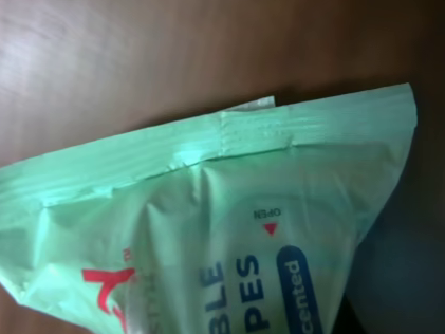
### In this picture, how far from the camera is point (272, 55)?
~3.2 inches

### Looking at this photo, what's the depth of point (389, 305)?
~4.3 inches

### Between point (312, 325) and point (405, 237), what's closest to the camera?
point (312, 325)

### What's the distance to point (1, 188) from the camera position?
~3.0 inches

### Along the viewing direction, how far away is point (50, 175)?
~3.0 inches

### How far into the scene is point (390, 53), counting from the camera?
~3.3 inches

### Measure point (390, 53) to point (312, 325), straight line.
~2.6 inches

